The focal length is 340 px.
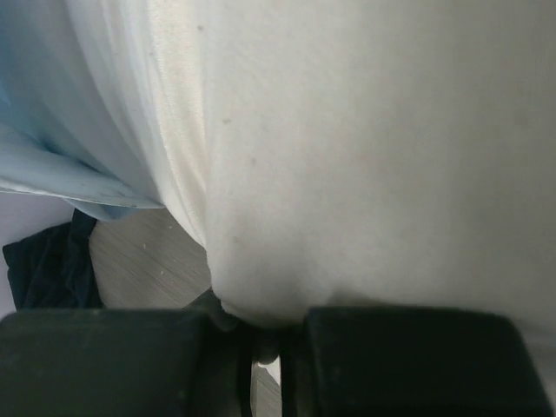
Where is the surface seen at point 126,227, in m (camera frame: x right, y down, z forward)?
(-0.230, 0.023, 0.533)

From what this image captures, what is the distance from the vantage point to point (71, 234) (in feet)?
2.01

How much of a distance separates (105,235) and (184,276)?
0.22m

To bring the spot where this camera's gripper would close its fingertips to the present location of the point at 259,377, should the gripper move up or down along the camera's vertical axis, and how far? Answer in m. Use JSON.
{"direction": "down", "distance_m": 0.157}

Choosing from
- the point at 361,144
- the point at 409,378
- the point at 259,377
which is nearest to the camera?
the point at 409,378

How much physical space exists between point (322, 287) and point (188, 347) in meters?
0.04

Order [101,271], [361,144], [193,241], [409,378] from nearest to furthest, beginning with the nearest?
1. [409,378]
2. [361,144]
3. [193,241]
4. [101,271]

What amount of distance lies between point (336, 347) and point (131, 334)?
0.02 meters

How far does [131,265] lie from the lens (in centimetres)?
52.1

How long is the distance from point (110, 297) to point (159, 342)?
597 millimetres

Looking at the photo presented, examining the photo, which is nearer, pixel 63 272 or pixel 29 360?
pixel 29 360

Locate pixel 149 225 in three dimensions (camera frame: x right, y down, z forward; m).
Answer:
(-0.179, 0.019, 0.494)

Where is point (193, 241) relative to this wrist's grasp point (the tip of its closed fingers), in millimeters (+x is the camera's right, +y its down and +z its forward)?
(-99, 18, 283)

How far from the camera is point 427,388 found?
0.03 meters

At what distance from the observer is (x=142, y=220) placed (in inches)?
19.90

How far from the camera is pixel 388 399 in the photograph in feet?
0.10

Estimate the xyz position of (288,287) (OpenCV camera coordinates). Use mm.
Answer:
(3, 15, 70)

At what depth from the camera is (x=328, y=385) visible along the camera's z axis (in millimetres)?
31

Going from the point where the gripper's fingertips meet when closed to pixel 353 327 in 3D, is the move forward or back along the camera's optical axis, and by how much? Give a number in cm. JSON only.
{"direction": "back", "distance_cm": 11.6}

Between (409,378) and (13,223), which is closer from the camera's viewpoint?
(409,378)

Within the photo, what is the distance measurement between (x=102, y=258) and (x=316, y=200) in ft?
1.96

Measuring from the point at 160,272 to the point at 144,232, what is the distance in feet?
0.22

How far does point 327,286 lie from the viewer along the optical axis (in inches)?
2.63

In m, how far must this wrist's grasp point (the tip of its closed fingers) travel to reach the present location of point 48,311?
0.12

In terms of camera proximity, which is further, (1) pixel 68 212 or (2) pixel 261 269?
(1) pixel 68 212

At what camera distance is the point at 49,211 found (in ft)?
2.10

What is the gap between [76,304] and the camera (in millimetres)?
583
